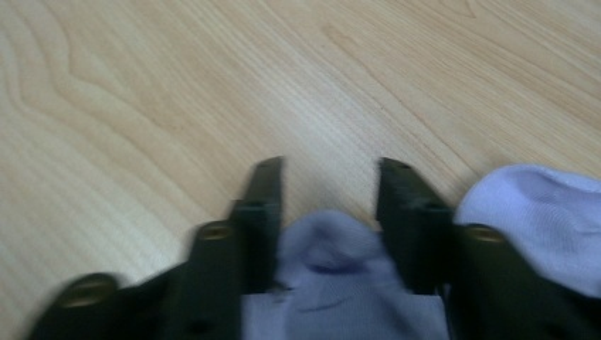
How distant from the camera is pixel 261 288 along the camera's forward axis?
72 millimetres

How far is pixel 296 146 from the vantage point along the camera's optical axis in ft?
0.44

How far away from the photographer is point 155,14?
0.531ft

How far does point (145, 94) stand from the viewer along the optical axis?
5.73 inches

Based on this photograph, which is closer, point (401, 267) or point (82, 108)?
point (401, 267)

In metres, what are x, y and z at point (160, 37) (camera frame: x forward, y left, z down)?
(0.157, 0.071, -0.068)

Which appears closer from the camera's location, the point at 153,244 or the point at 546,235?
the point at 546,235

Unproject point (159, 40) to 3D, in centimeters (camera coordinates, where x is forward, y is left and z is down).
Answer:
(15.6, 7.2, -6.6)

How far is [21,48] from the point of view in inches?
6.20

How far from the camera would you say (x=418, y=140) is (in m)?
0.13

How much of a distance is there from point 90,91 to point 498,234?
174 millimetres

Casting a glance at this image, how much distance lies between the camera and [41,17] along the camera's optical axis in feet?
0.54

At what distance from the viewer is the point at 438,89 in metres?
0.14

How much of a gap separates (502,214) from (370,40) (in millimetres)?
98

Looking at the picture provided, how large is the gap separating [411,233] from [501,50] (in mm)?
124

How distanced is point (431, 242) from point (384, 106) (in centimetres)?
8.0

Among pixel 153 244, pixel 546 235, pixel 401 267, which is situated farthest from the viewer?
pixel 153 244
